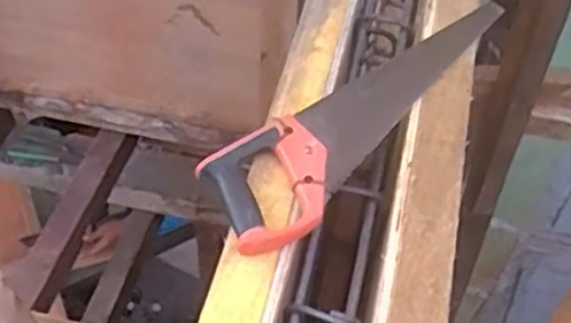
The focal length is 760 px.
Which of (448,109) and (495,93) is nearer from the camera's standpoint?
(448,109)

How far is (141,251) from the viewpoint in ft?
4.994

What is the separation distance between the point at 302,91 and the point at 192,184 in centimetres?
66.7

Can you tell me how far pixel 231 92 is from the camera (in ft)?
4.136

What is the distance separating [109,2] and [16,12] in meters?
0.165

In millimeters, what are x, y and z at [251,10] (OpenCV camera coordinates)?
(-49, -215, 1088)

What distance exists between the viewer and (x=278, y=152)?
809 mm

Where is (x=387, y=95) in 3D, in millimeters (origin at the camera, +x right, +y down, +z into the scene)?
(119, -76, 884)

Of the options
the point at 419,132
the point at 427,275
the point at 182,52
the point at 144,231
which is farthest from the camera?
the point at 144,231

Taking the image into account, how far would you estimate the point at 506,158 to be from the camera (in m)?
1.358

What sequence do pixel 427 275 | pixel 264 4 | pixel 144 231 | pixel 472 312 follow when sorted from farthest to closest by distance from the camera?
pixel 472 312, pixel 144 231, pixel 264 4, pixel 427 275

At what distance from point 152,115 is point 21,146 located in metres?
0.398

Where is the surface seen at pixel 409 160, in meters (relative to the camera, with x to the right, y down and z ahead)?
(0.135, -0.001, 0.827)

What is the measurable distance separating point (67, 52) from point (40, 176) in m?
0.385

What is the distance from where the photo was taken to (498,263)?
261.0cm

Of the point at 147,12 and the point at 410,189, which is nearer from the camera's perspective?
the point at 410,189

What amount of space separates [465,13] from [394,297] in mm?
414

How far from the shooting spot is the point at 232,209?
0.753 meters

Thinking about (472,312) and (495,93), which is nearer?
(495,93)

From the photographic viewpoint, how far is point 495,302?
2.673 m

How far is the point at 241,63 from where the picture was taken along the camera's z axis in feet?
3.908

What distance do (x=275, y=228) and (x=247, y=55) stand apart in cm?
48.5

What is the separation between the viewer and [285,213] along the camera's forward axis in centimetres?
78.4
